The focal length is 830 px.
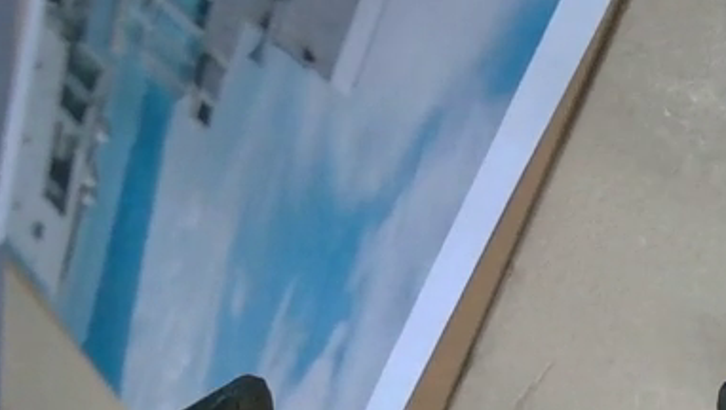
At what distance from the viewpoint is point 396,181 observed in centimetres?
28.4

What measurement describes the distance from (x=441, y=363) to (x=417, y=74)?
95 mm

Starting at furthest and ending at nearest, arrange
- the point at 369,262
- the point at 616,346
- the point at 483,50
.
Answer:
the point at 369,262 > the point at 483,50 > the point at 616,346

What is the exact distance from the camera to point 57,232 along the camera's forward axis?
461mm

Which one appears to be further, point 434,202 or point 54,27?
point 54,27

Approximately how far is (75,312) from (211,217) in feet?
0.46

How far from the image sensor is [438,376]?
0.907 feet

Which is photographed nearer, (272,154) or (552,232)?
(552,232)

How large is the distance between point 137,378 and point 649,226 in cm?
28.4

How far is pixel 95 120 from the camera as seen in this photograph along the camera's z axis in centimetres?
42.2

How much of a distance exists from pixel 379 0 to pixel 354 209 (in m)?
0.07

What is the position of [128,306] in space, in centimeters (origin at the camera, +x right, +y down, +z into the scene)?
(-11.1, 5.0, 41.7)

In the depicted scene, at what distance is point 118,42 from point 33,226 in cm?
13.4

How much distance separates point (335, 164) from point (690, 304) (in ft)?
0.46

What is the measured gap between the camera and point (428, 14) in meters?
0.27

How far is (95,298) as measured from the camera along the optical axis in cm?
44.0

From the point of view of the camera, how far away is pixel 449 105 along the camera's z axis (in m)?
0.27

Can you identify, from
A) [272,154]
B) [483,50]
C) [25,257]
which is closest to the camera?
[483,50]

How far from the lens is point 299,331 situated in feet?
1.07

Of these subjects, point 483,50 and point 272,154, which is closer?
point 483,50

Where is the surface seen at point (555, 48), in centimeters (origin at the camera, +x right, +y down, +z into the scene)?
(5.5, -4.4, 23.5)

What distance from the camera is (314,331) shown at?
319 mm

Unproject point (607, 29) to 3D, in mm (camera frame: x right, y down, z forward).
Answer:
(67, -48, 224)
